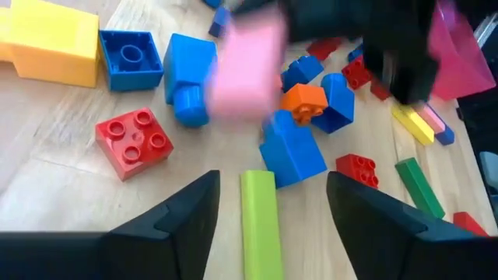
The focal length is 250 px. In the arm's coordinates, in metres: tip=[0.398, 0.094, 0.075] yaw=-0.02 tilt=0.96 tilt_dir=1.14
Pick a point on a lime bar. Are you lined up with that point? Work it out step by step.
Lime bar: at (261, 224)
Spot straight below the gripper: (210, 219)
Error right in the image ≈ 0.030 m
Error up in the image ≈ -0.002 m
Image right, in the arm's axes = (cos(yaw), sin(yaw)) = (cos(-0.02), sin(-0.02)) = (1.000, -0.020)
Image up, in the arm's axes = (-sin(yaw), cos(yaw)) = (0.020, 1.000)
Move = error right × image right + error up × image up = 0.030 × (1.000, -0.020) + (-0.002) × (0.020, 1.000) = (0.030, -0.003) m
Goal = tip + move = (0.398, 0.094) + (0.030, -0.003) = (0.428, 0.091) m
Distance to move = √(0.030² + (-0.003)²) = 0.030 m
Lined up (within 0.02 m)? 0.030 ≥ 0.02, so no
